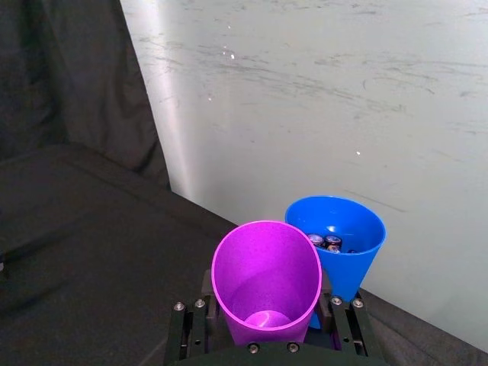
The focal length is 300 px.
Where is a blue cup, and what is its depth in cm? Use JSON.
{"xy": [322, 215], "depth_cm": 22.6}
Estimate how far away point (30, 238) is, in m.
0.44
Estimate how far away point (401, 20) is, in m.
0.44
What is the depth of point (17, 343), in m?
0.31
